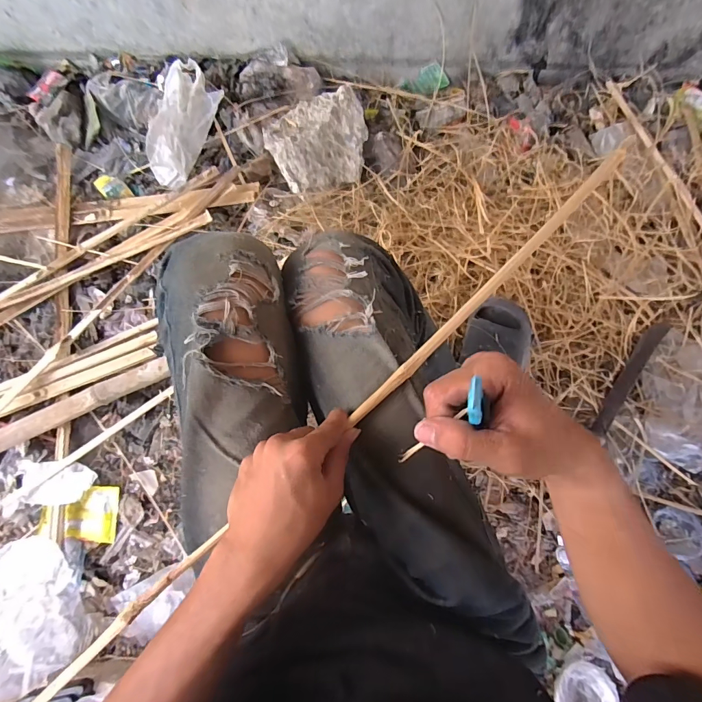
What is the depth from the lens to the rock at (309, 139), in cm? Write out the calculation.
Edge pixels: (265, 149), (364, 112)
Actual size across the view: about 23.0 cm
Size in pixels = sqrt((364 - 265)^2 + (149 - 112)^2) = 106 px
Focal length: about 390 px
Distance from the camera = focal length * actual size / size in pixels = 390 * 23.0 / 106 = 84.6 cm
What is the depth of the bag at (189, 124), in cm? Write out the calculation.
Edge pixels: (200, 68), (157, 182)
Actual size across the view: about 26.7 cm
Size in pixels = sqrt((200 - 157)^2 + (182 - 68)^2) = 122 px
Distance from the camera = focal length * actual size / size in pixels = 390 * 26.7 / 122 = 85.4 cm
